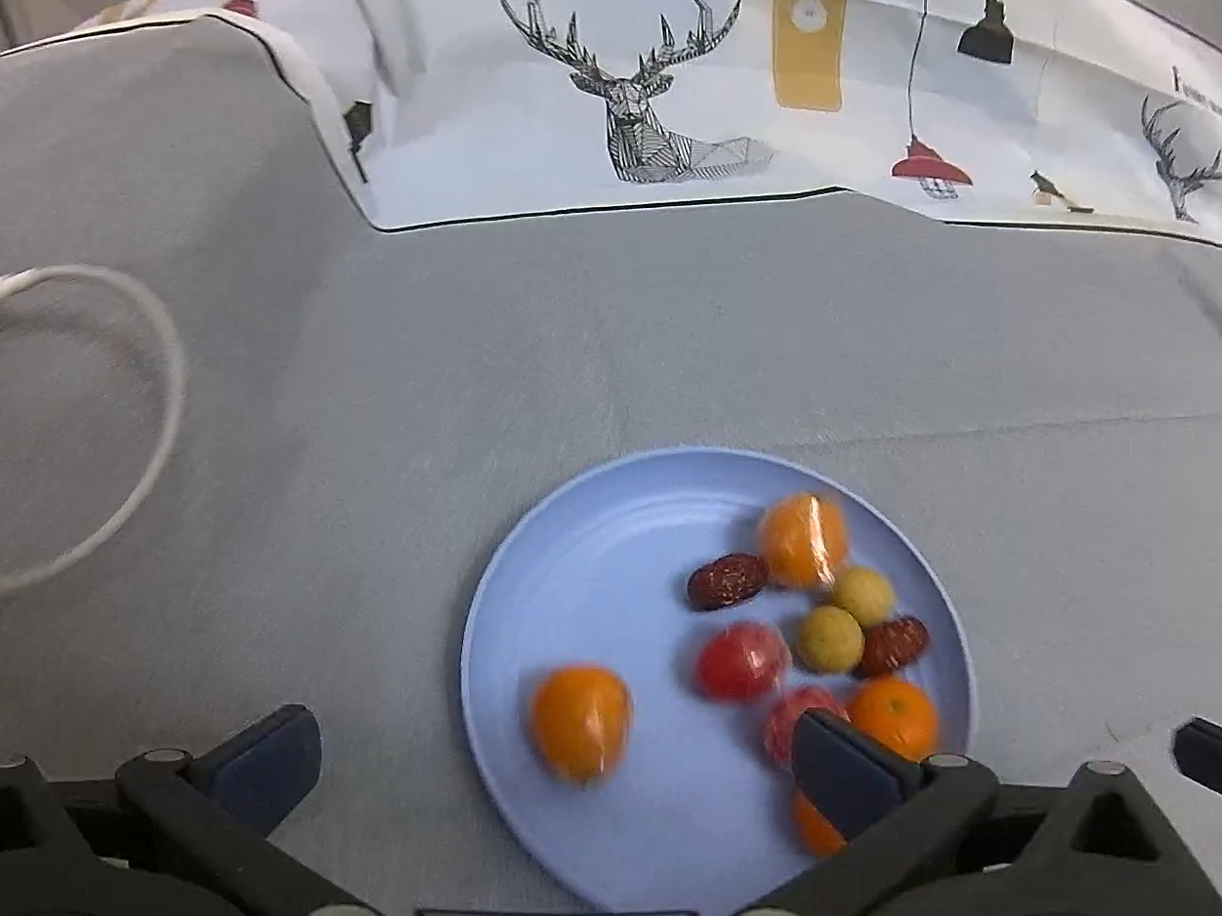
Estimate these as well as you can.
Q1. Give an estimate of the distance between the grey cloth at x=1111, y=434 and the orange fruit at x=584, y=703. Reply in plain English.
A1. A string stretched from the grey cloth at x=1111, y=434 to the orange fruit at x=584, y=703 would measure 36.8cm.

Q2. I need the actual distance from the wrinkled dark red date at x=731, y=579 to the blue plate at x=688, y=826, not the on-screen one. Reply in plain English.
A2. In the real scene, the wrinkled dark red date at x=731, y=579 and the blue plate at x=688, y=826 are separated by 9.5cm, point to point.

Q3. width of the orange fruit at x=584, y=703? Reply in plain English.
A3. A gripper closing on the orange fruit at x=584, y=703 needs an opening of about 3.2cm.

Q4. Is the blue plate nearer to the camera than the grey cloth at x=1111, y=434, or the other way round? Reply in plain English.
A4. The nearer to the camera, of the grey cloth at x=1111, y=434 and the blue plate, is the blue plate.

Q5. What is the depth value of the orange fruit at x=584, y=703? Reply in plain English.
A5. By my estimate, the orange fruit at x=584, y=703 is 23.2cm from the camera.

